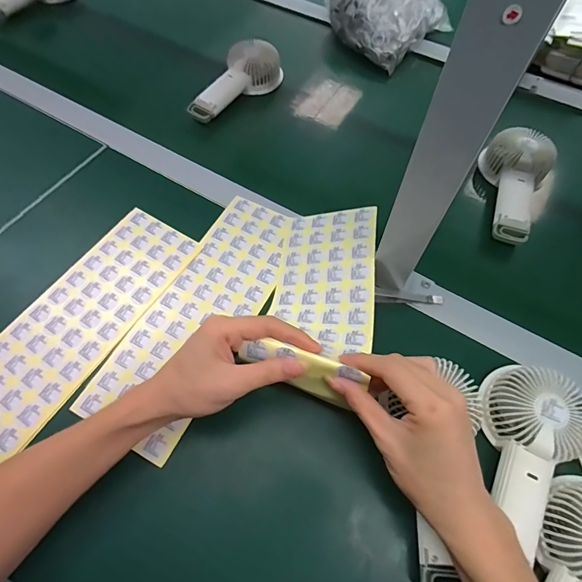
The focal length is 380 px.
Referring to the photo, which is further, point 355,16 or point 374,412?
point 355,16

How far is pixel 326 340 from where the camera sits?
355mm

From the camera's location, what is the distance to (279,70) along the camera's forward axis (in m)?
0.595

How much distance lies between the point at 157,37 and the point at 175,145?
26.3cm

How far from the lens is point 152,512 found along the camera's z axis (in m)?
0.339

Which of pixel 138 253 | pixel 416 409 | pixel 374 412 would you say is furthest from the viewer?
pixel 138 253

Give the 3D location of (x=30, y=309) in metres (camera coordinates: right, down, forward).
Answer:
(-0.285, 0.020, 0.411)

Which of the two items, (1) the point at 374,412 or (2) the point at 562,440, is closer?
(1) the point at 374,412

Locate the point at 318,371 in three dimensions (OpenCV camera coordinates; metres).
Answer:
(0.022, 0.065, 0.303)

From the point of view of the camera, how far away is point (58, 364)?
1.251 feet

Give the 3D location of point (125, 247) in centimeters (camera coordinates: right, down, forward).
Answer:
(-19.7, -5.2, 44.7)

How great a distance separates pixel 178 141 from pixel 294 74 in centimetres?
22.6

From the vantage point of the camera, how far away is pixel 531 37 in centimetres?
18.1

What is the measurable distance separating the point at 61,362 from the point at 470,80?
422 mm

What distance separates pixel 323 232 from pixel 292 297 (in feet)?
0.288

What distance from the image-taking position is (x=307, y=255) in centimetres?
42.8

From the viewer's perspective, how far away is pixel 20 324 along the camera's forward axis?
0.401 metres

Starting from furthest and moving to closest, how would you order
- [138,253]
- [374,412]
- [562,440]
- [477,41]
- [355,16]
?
[355,16], [138,253], [562,440], [374,412], [477,41]

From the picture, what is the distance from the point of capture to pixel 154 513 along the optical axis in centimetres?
33.9

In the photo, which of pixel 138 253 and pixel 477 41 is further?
pixel 138 253

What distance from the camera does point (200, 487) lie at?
353mm

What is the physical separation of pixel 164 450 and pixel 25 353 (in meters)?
0.182

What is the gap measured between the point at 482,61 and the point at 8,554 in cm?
45.5
